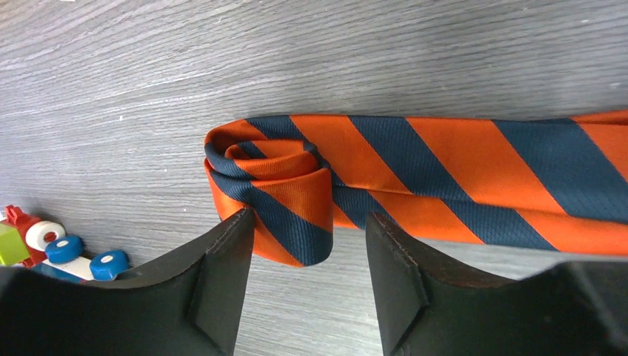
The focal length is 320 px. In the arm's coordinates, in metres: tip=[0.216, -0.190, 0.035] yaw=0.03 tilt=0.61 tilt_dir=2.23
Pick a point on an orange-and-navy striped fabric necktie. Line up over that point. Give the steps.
Orange-and-navy striped fabric necktie: at (493, 182)
Where the gripper would land: (308, 218)
Error right in the image ≈ 0.073 m
Error up in the image ≈ 0.026 m
Image right, in the arm's axes = (cos(yaw), sin(yaw)) = (cos(0.03), sin(0.03)) = (1.000, 0.030)
Image up, in the arm's axes = (-sin(yaw), cos(yaw)) = (-0.030, 1.000)
Move = error right * image right + error up * image up = 0.073 * (1.000, 0.030) + 0.026 * (-0.030, 1.000) = (0.072, 0.028) m
New position = tip + move = (0.216, -0.190) + (0.072, 0.028) = (0.288, -0.162) m
Length of the move = sqrt(0.072^2 + 0.028^2) = 0.077 m
Already lined up (within 0.02 m)? 0.077 >= 0.02, so no
